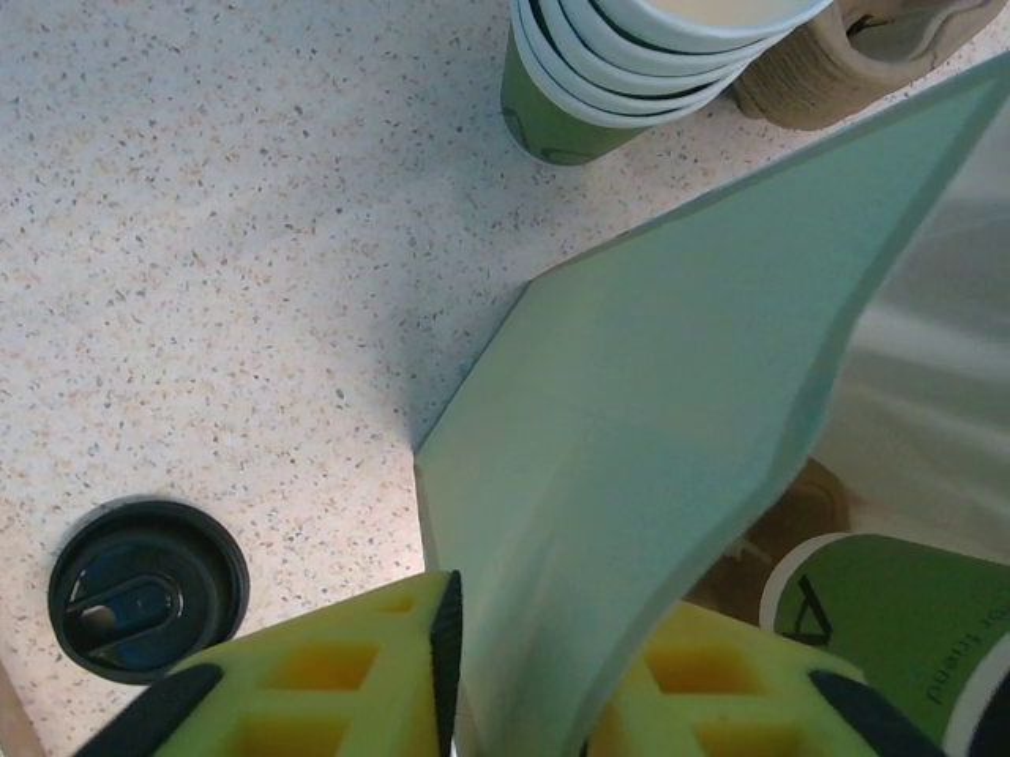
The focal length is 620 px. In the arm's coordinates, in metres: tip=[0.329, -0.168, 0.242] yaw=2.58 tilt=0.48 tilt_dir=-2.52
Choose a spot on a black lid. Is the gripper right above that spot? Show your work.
Black lid: pixel (149, 587)
Spot straight below the gripper: (513, 603)
Gap right in the picture: about -0.134 m
Gap up in the picture: about -0.070 m, after correcting for the viewing angle (in raw pixels, the point is above the landing spot)
Picture right, in the arm's axes = (cos(yaw), sin(yaw)) = (cos(2.58), sin(2.58)) = (-0.846, 0.533)
Picture up, in the arm's axes = (-sin(yaw), cos(yaw)) = (-0.533, -0.846)
Move = gap right * picture right + gap up * picture up = -0.134 * (-0.846, 0.533) + (-0.070) * (-0.533, -0.846) = (0.151, -0.012) m
Target = tip + move = (0.329, -0.168) + (0.151, -0.012) = (0.480, -0.180) m
Length of the move = sqrt(0.151^2 + (-0.012)^2) = 0.151 m
Lined up (within 0.02 m)? 0.151 >= 0.02, so no
